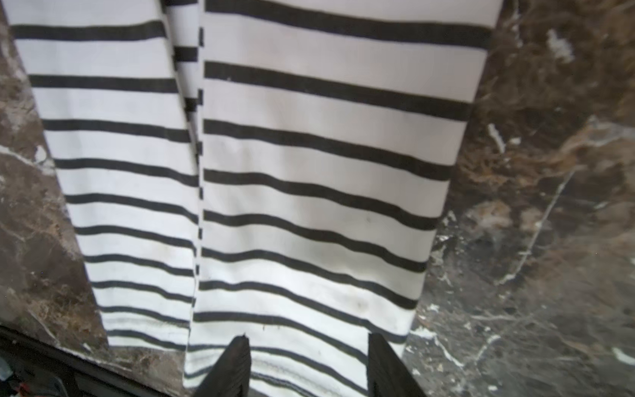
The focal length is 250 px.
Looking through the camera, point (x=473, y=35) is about 8.1 centimeters away.
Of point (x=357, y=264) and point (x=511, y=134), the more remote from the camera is point (x=357, y=264).
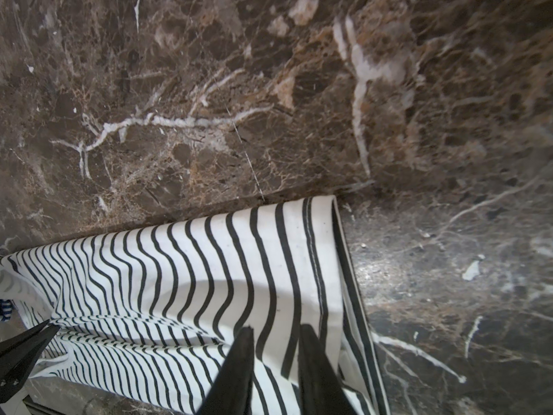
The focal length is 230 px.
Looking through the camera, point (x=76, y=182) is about 22.3 centimeters away.
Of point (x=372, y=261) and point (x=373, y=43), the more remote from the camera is point (x=372, y=261).
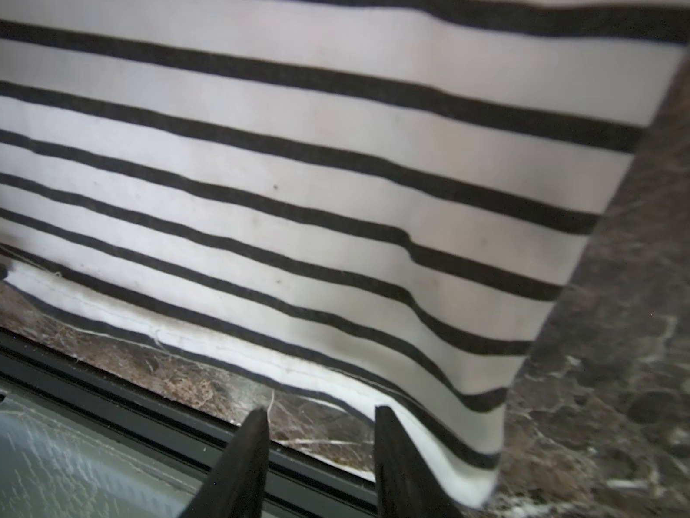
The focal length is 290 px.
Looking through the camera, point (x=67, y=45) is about 8.8 centimeters away.
